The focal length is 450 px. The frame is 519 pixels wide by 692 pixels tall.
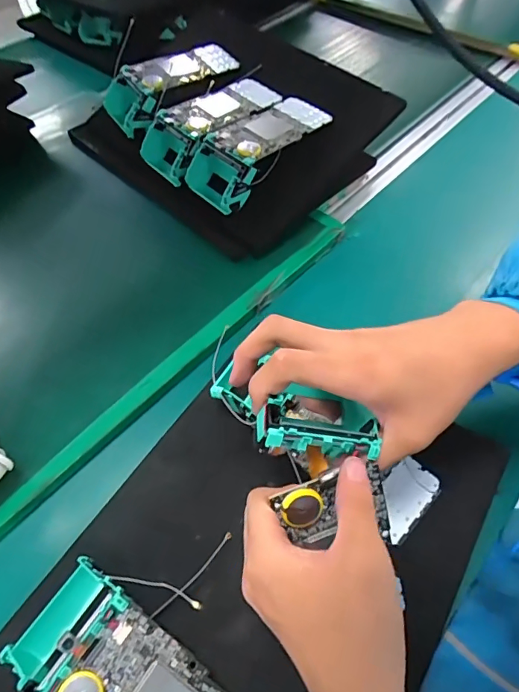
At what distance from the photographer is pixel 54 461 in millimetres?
374

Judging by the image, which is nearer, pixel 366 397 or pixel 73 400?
pixel 366 397

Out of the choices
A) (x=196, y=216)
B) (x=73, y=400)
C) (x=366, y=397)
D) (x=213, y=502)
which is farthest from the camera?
(x=196, y=216)

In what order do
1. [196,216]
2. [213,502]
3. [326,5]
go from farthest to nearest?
[326,5], [196,216], [213,502]

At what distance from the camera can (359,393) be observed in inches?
9.62

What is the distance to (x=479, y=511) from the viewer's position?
35.5 centimetres

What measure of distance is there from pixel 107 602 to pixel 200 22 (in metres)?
0.895

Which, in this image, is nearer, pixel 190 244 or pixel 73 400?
pixel 73 400

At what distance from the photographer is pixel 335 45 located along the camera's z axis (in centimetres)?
98.1

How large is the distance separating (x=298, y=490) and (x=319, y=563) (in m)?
0.042

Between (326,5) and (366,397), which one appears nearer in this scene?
(366,397)

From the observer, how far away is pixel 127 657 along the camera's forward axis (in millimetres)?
266

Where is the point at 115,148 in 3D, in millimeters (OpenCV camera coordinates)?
(-187, -257, 585)

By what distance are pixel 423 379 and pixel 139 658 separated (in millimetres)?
232

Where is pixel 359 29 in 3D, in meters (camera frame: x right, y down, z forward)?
(0.203, -0.644, 0.916)

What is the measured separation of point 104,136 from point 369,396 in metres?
0.530

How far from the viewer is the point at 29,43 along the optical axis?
0.834 m

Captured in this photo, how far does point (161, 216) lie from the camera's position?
0.536m

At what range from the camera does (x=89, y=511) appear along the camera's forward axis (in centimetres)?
38.8

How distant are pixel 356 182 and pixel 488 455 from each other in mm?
380

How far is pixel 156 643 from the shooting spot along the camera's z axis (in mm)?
272

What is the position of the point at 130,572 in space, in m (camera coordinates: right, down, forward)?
(-0.093, 0.162, 0.323)

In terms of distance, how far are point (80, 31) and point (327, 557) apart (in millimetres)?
918
